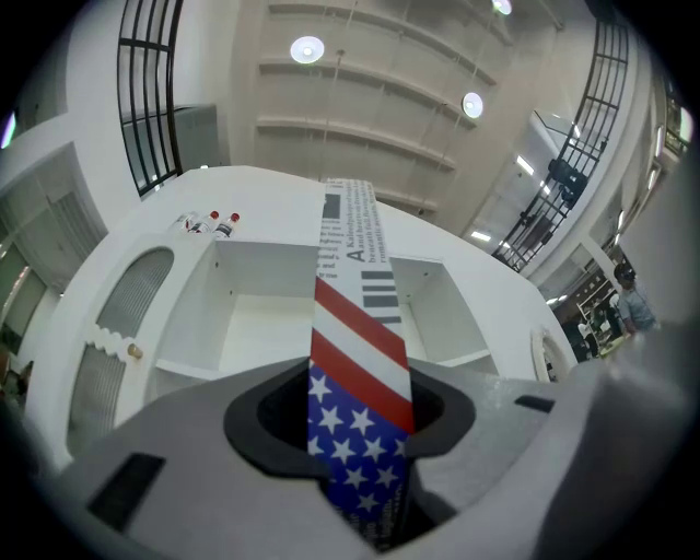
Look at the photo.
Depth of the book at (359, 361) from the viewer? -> 8.0 centimeters.
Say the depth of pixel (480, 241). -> 447.6 centimeters.
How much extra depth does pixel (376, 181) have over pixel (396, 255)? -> 352.2 centimeters.
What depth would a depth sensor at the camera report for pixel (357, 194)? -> 14.6 centimeters.
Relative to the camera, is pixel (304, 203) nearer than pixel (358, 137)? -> Yes.
